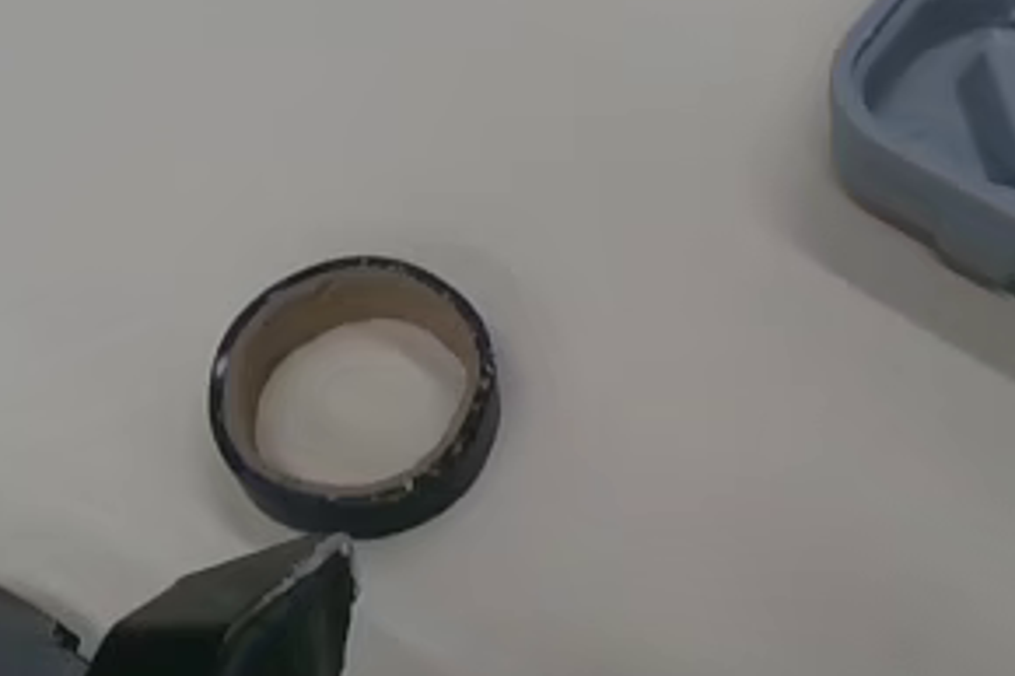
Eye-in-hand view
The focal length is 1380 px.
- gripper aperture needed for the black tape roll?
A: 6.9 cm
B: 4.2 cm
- B: 4.2 cm
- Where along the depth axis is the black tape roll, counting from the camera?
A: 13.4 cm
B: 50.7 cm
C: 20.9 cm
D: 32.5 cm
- C: 20.9 cm
